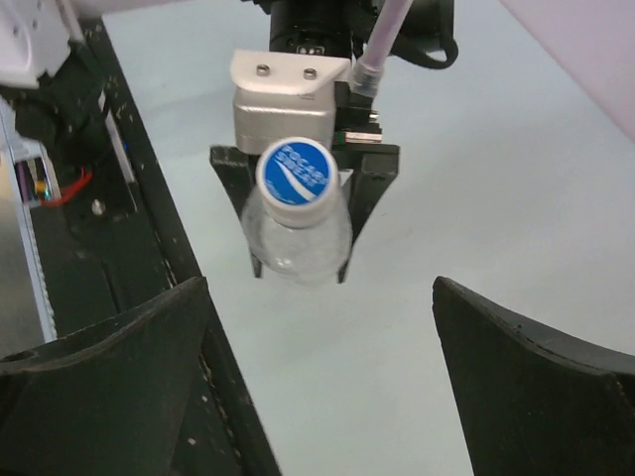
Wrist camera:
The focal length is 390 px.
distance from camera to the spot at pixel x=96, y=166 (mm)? 465 mm
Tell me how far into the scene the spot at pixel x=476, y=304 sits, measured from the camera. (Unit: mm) 107 mm
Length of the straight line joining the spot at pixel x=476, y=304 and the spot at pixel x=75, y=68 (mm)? 419 mm
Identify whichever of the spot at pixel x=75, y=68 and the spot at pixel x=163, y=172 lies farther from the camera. the spot at pixel x=163, y=172
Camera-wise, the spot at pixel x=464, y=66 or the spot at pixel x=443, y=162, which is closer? the spot at pixel x=443, y=162
